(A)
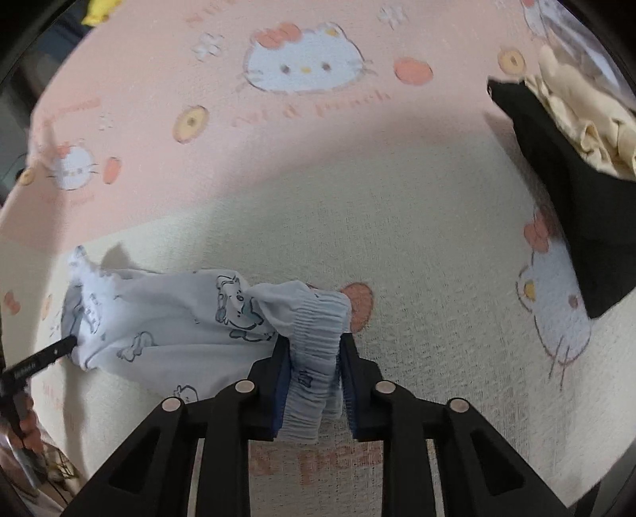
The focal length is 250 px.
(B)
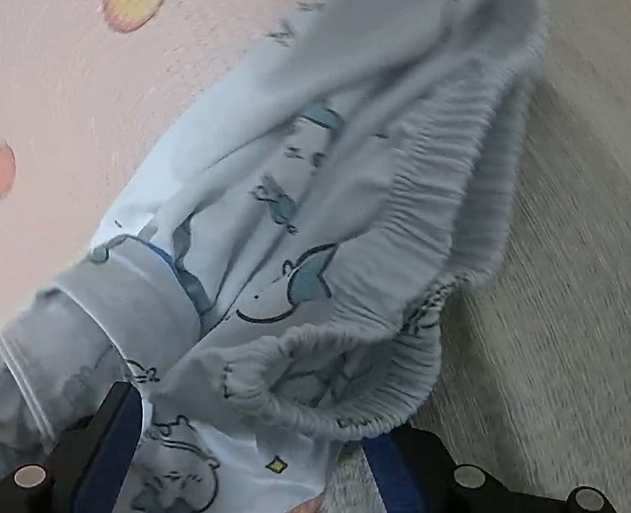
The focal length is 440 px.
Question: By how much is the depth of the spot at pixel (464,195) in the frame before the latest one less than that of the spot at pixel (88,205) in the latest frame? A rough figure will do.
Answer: 13cm.

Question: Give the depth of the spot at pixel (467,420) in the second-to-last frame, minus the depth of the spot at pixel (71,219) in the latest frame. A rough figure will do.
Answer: -27cm.

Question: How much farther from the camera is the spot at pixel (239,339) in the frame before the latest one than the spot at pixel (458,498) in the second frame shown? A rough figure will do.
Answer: 6cm.

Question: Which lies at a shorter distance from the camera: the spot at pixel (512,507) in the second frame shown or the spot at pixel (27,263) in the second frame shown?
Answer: The spot at pixel (512,507) in the second frame shown.

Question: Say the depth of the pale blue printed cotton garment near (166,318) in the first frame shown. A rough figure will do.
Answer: 15cm.

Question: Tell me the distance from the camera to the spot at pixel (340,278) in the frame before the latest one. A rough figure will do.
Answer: 18cm.

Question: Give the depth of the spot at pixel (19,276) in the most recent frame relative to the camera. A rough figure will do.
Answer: 35cm.

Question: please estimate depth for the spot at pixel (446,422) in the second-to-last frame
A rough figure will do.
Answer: 6cm.

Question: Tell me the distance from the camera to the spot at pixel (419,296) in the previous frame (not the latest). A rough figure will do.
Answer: 16cm.

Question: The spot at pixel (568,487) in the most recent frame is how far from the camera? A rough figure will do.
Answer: 11cm.

